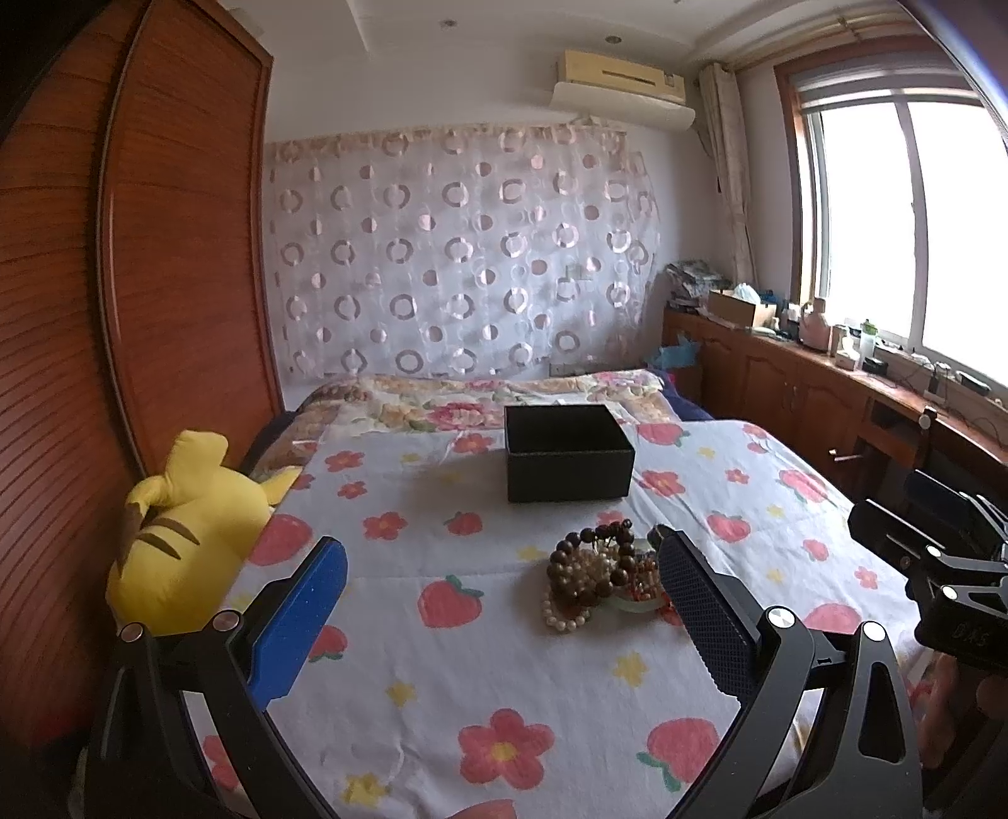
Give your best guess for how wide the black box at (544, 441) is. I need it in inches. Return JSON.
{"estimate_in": 4.9}
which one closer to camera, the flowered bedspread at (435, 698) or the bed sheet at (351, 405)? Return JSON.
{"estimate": "flowered bedspread"}
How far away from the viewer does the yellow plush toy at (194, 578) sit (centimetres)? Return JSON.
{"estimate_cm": 38.6}
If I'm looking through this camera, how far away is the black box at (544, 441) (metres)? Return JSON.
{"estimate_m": 0.477}
